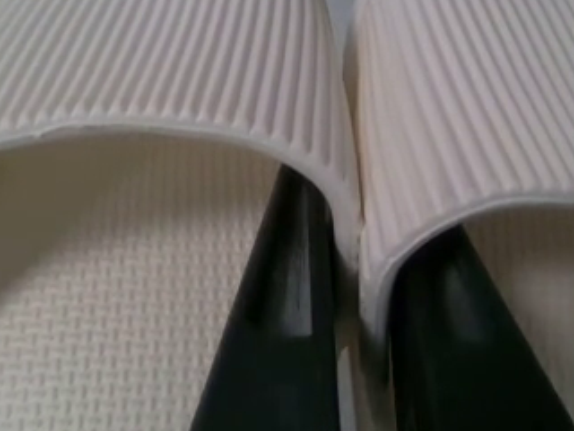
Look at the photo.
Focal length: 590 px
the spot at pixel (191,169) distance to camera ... 14.5 cm.
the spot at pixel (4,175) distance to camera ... 14.1 cm.
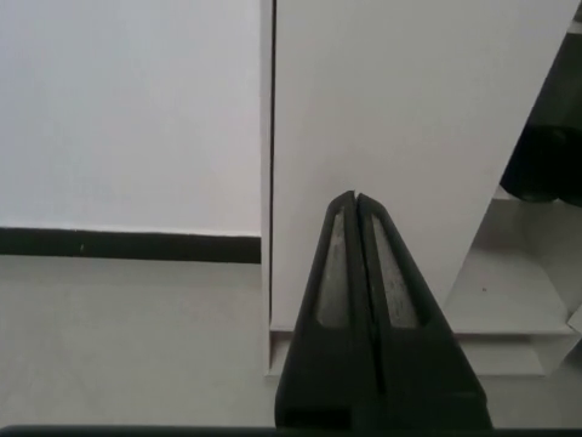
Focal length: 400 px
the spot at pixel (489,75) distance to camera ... 38.2 cm.
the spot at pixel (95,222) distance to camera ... 90.2 cm.
